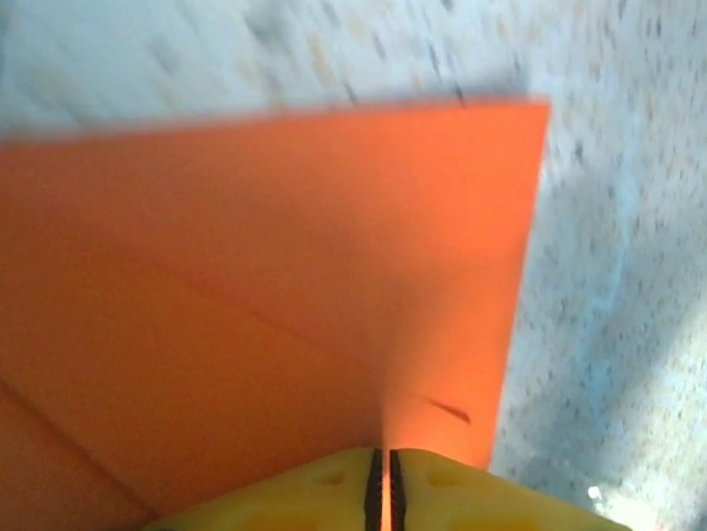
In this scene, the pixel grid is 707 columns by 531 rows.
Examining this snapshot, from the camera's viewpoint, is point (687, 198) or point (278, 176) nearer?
point (278, 176)

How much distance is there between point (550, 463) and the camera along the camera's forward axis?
14.7 centimetres

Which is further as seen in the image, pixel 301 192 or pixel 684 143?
pixel 684 143

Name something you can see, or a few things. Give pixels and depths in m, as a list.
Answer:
- paper plane [279,285]: 0.071 m

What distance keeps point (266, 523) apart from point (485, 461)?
6.8 cm

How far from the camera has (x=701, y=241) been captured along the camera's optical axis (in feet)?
0.578

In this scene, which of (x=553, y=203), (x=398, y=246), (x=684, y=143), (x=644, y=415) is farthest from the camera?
(x=644, y=415)

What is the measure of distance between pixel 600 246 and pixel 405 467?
78 millimetres

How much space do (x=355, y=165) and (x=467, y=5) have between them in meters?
0.029

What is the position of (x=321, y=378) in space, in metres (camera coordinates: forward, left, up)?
(0.080, 0.005, -0.016)

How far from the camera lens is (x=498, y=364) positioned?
4.40 inches

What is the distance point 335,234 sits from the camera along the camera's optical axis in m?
0.074

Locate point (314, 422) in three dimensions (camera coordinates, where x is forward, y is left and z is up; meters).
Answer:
(0.082, 0.006, -0.023)

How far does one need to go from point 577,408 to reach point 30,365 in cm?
13.5

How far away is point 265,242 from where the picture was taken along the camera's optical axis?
67 millimetres

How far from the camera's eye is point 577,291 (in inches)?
5.00

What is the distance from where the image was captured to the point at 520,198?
0.323 ft

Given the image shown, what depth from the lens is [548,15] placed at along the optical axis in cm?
9.0
